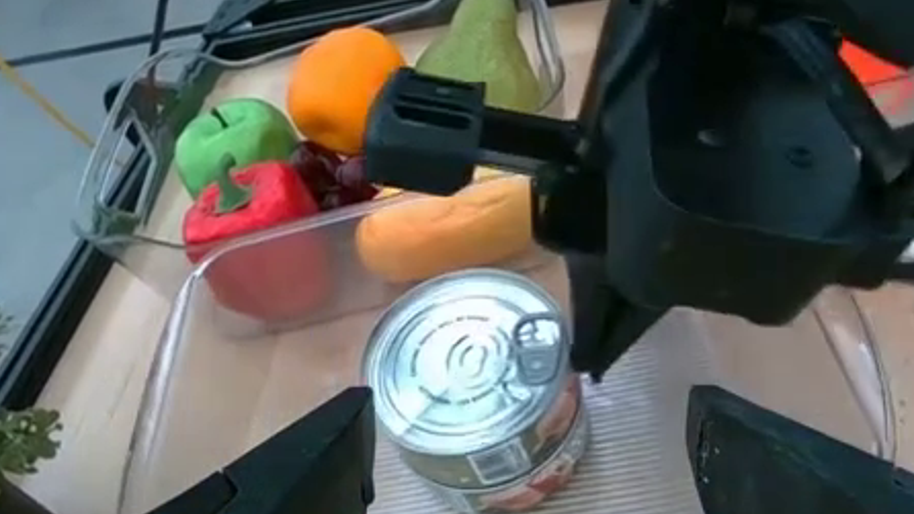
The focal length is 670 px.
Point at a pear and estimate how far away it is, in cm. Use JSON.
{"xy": [476, 52], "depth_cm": 37.7}
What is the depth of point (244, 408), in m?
0.370
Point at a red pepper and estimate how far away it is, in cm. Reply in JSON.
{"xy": [267, 277], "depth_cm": 35.5}
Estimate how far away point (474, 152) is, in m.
0.182
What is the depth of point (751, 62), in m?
0.162
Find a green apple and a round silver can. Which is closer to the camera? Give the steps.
Green apple: at (244, 132), depth: about 38.1 cm
Round silver can: at (468, 349), depth: about 26.3 cm
Depths: 26.3 < 38.1
Answer: round silver can
